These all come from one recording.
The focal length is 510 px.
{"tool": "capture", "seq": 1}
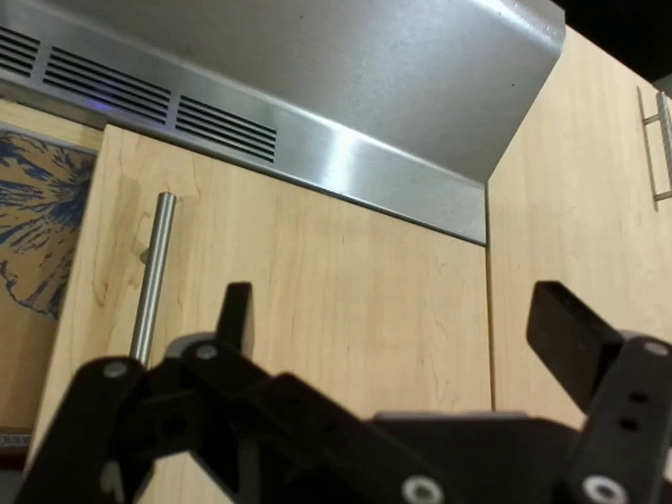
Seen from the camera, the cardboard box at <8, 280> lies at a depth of 30.8 centimeters.
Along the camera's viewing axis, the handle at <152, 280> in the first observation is 30.3 centimeters out.
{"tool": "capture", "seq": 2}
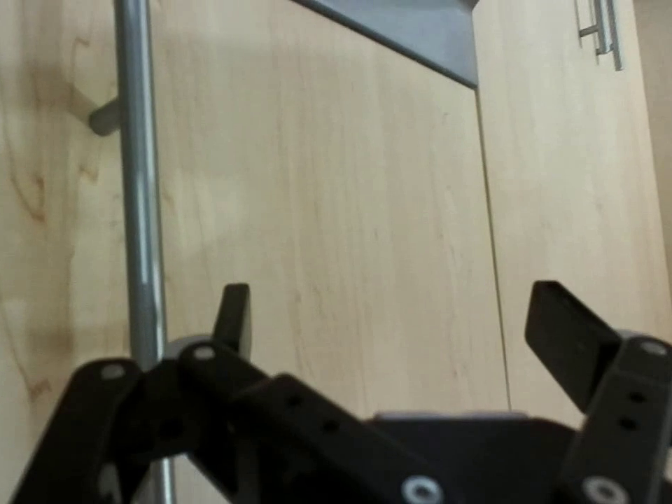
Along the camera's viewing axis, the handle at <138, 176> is 15.9 centimeters out.
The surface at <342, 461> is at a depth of 7.6 centimeters.
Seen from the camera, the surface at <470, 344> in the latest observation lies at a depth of 38.7 centimeters.
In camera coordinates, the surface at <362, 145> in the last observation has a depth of 30.5 centimeters.
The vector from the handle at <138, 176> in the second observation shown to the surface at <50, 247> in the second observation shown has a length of 3.8 centimeters.
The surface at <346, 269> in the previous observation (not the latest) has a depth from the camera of 42.6 centimeters.
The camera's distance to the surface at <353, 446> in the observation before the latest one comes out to 8.0 centimeters.
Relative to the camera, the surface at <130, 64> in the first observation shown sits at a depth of 35.9 centimeters.
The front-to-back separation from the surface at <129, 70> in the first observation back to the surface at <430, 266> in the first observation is 12.5 centimeters.
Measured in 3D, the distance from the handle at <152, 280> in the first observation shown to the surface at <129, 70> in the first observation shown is 16.2 centimeters.
